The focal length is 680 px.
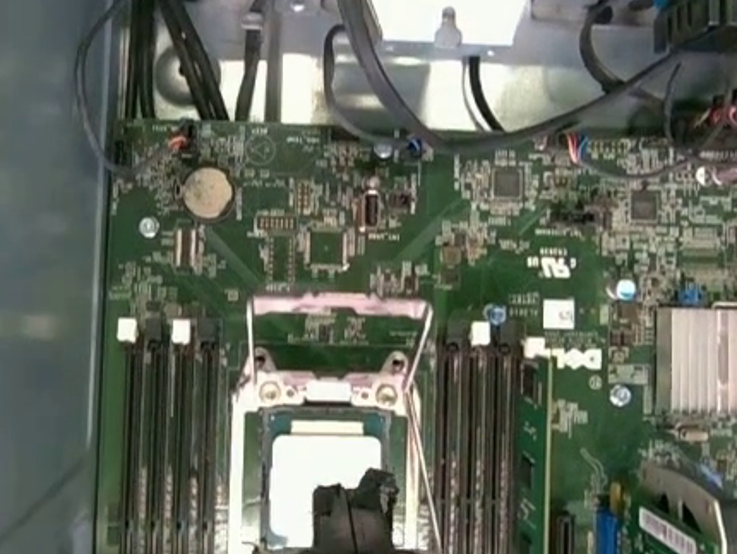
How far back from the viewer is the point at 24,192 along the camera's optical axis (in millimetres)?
186

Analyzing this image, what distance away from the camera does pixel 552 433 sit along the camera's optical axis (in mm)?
290

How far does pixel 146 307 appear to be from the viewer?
26.9 cm

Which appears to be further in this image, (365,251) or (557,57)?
(557,57)

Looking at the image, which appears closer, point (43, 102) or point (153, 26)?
point (43, 102)

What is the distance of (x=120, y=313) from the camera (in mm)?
268

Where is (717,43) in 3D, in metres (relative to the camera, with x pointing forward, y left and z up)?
(0.236, -0.118, 0.080)

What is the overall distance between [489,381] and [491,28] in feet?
0.47

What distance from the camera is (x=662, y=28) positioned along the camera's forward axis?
242 millimetres

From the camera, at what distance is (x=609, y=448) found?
0.29 metres

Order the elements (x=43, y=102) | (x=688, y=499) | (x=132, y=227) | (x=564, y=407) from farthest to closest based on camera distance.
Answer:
(x=564, y=407) > (x=132, y=227) > (x=688, y=499) > (x=43, y=102)

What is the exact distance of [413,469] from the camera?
0.925 feet

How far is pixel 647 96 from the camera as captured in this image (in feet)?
0.94

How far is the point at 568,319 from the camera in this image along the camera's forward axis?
29.0 cm

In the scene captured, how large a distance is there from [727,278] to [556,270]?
0.07m

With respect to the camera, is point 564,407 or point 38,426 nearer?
point 38,426

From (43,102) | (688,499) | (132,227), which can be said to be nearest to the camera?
(43,102)

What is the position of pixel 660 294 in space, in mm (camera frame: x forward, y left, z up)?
(295, -121, -7)

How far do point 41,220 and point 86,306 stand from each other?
6.0cm

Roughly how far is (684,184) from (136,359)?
0.24m

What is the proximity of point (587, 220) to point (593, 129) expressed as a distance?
4.4 cm

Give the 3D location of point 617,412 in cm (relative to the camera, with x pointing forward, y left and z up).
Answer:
(29.3, -10.2, -5.5)

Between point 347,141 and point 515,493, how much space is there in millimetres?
156
